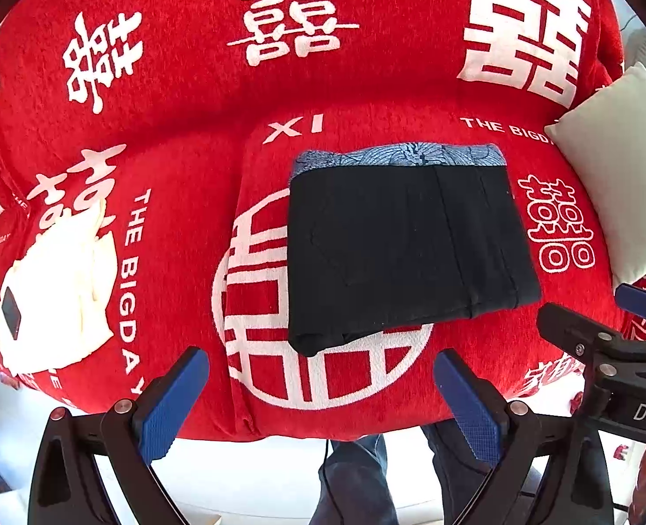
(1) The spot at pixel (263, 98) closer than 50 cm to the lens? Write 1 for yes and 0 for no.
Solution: 1
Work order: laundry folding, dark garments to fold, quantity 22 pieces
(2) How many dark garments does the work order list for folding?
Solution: The work order lists 22 pieces.
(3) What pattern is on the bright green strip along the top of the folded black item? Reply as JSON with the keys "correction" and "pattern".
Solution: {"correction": "The strip is blue, not bright green.", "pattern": "dark curved lines"}
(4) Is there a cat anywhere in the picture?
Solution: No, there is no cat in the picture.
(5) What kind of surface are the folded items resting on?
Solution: A red fabric cover with white characters
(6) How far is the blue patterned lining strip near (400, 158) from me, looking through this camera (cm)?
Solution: The blue patterned lining strip near (400, 158) lies at roughly 26.6 cm from the camera.
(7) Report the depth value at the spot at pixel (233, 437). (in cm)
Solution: Relative to the camera, the spot at pixel (233, 437) sits at a depth of 29.9 cm.
